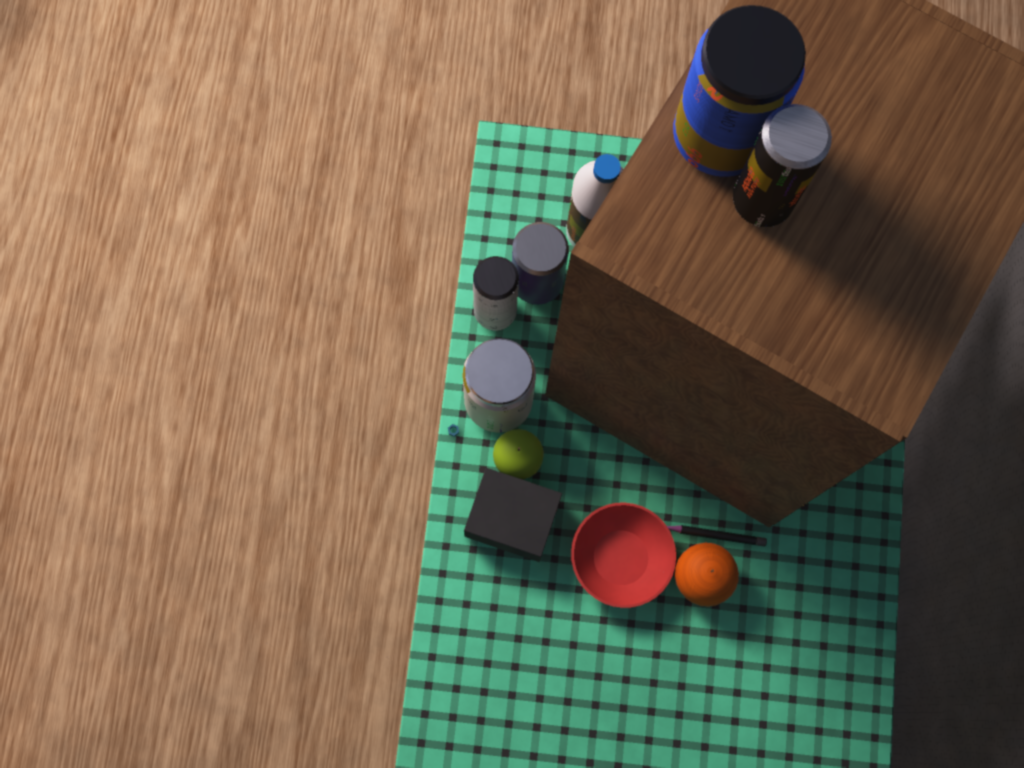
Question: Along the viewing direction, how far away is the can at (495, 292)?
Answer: 152 cm

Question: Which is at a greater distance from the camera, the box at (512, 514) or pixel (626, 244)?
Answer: the box at (512, 514)

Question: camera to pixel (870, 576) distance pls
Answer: 159 cm

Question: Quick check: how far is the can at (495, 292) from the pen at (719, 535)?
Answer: 39 cm

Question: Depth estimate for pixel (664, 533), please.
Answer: 157 cm

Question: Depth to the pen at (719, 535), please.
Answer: 159 cm

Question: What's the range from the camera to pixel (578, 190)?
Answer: 154 cm

